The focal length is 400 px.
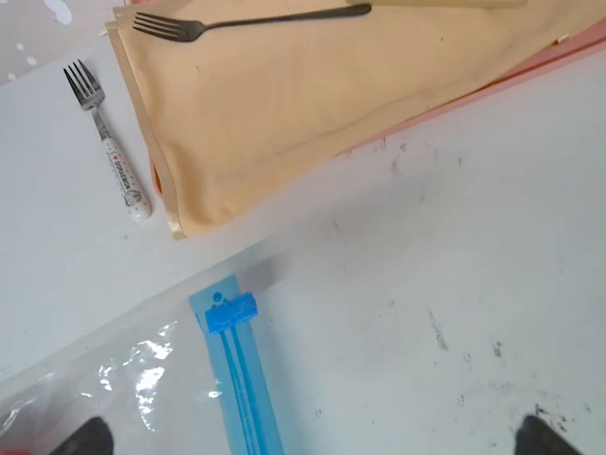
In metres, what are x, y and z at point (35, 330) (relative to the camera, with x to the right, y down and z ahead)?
(-0.196, 0.070, 0.303)

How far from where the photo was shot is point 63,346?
0.965 feet

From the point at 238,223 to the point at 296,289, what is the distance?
6.5cm

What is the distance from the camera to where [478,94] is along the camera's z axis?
291 mm

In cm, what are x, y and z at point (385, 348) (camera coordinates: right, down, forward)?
(5.1, 6.8, 25.0)

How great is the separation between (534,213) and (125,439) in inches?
11.56

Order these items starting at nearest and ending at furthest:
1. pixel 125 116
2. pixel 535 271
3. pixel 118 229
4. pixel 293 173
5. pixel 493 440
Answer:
pixel 493 440
pixel 535 271
pixel 293 173
pixel 118 229
pixel 125 116

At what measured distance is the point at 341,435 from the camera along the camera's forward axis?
0.239m

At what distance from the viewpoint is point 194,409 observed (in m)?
0.262

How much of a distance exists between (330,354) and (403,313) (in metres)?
0.052

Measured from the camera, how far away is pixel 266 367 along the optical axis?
26.1cm

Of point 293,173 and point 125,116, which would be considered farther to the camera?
point 125,116

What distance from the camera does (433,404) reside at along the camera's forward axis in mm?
235

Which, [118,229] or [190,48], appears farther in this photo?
[190,48]

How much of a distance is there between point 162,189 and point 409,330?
18.8 cm

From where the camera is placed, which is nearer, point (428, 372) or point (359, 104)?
point (428, 372)

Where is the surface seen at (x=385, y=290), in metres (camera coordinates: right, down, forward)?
(0.054, 0.037, 0.262)

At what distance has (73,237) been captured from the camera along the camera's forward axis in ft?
1.068

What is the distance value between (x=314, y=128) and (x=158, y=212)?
5.33 inches

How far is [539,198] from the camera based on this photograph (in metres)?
0.262

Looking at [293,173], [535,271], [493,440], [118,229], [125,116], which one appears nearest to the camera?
[493,440]

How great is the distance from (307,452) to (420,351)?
0.281 feet

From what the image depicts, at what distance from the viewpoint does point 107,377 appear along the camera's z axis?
0.280 m
